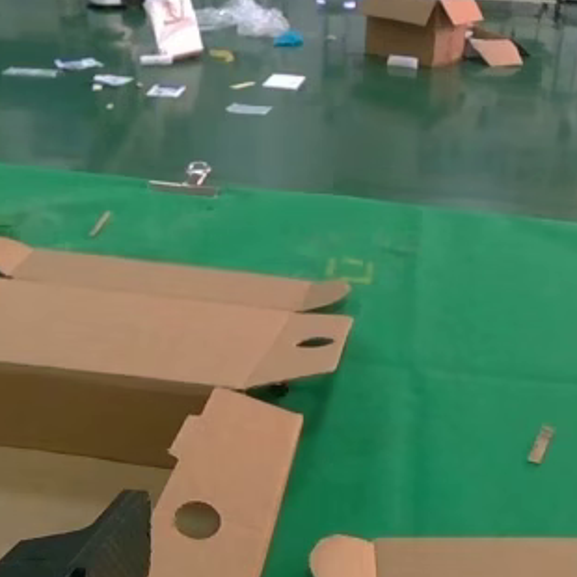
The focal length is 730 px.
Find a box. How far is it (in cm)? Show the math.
Location: (414, 26)
Edges: (367, 24), (465, 33)
Size in the image = √((465 − 367)² + (33 − 24)²) = 98 px
Actual size ≈ 55.9 cm
Depth = focal length × actual size / size in the image = 730 × 55.9 / 98 = 416.4 cm
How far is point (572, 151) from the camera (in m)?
3.12
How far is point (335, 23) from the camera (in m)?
4.72
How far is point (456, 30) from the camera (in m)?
4.12
